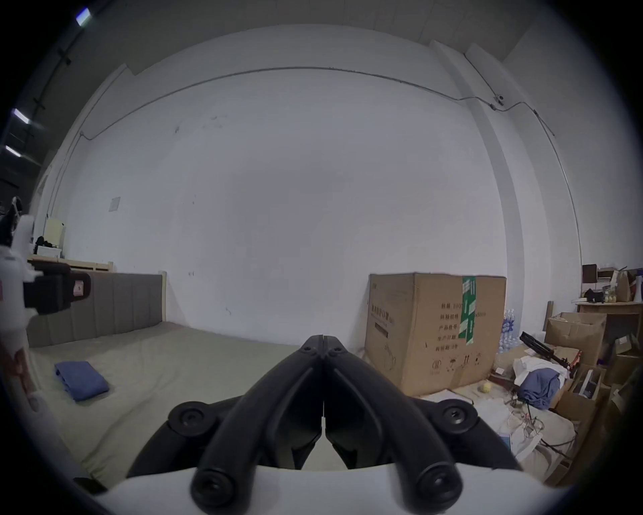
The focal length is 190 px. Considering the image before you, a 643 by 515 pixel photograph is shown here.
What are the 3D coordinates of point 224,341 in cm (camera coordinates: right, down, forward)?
(-60.1, 51.9, 100.9)

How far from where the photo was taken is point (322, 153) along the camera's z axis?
1303mm

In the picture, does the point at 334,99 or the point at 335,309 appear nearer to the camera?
the point at 335,309

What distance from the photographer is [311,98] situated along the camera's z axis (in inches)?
54.02

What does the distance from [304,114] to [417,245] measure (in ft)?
4.65

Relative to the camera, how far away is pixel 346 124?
133.9 centimetres

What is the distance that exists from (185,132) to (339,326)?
7.384 ft

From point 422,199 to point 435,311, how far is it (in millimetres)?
1004

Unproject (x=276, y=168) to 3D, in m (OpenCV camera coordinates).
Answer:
(-0.328, -0.660, 1.283)

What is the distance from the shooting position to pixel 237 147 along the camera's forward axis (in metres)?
1.30

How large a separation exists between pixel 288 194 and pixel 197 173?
2.760ft

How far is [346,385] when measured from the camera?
0.07 m

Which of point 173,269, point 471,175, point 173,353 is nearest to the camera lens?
point 173,353

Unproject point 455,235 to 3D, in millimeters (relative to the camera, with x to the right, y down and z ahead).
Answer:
(1055, -172, 1252)

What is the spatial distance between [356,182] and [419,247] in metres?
0.64

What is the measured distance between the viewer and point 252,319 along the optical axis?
1.17 meters

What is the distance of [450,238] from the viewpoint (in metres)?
1.25

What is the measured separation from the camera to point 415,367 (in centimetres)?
56.9

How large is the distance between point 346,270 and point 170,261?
1.33m

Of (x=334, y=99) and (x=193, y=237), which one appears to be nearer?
(x=193, y=237)

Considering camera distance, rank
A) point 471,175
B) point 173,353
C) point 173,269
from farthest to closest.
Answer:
point 471,175, point 173,269, point 173,353

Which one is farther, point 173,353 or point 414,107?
point 414,107

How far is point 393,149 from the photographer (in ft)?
4.33
